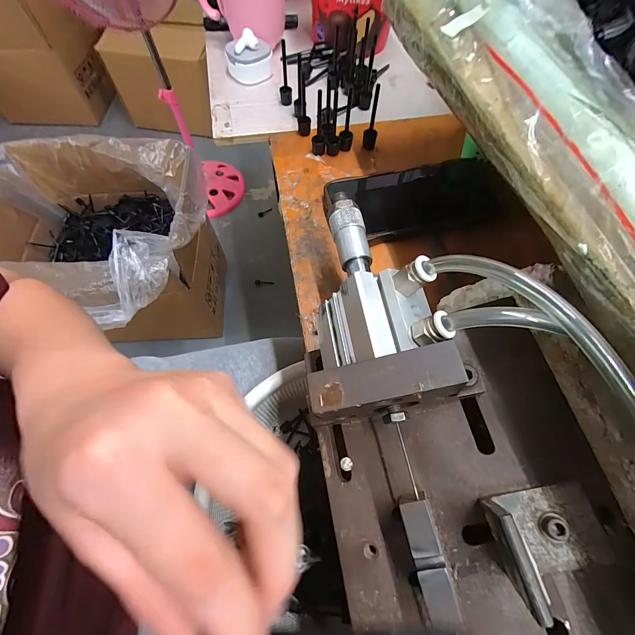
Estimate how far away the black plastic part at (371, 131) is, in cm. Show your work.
Edges: (377, 83), (368, 151)
Real size ≈ 7.1 cm
Apparent size = √((377 - 368)² + (151 - 83)²) = 69 px
Focal length ≈ 310 px
Depth = focal length · real size / apparent size = 310 · 7.1 / 69 = 31.9 cm
